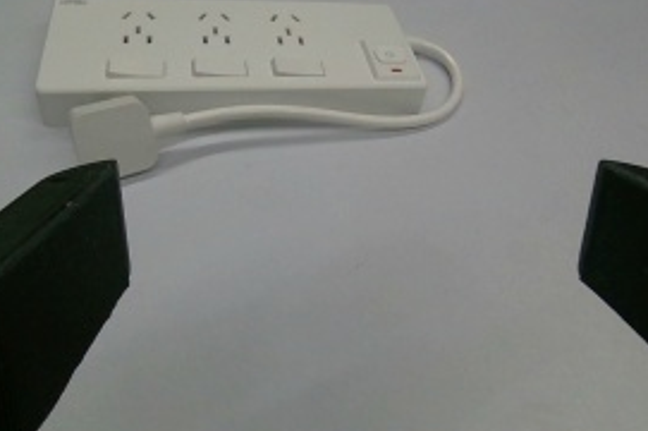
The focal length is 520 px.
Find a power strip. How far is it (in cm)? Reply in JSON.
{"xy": [192, 53], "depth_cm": 29.0}
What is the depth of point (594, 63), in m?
0.389
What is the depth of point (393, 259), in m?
0.249
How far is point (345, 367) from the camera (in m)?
0.213
